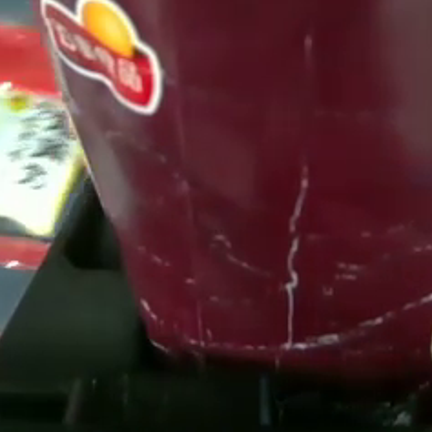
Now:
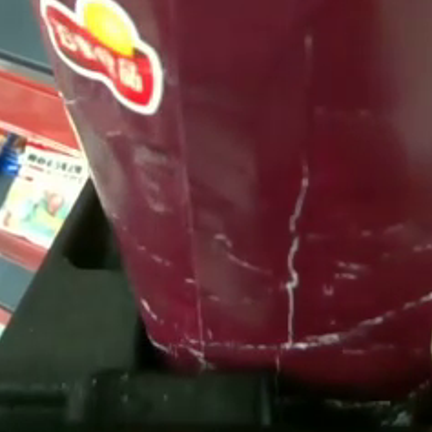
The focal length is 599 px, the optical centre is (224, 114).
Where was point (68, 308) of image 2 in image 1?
on the gripper
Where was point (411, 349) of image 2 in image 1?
on the gripper
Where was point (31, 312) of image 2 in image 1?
on the gripper
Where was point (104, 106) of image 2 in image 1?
on the gripper
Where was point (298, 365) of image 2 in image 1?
on the gripper
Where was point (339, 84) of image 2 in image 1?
on the gripper
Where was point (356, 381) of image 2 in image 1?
on the gripper
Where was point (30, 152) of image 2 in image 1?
out of view
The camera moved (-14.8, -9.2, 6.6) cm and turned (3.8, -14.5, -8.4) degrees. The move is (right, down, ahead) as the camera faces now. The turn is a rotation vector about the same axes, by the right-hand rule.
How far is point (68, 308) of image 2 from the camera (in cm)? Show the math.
In image 1: it moves with the camera, so can't triangulate
Depth by eye ≈ 7.9 cm
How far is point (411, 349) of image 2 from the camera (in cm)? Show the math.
In image 1: it moves with the camera, so can't triangulate
Depth by eye ≈ 6.9 cm
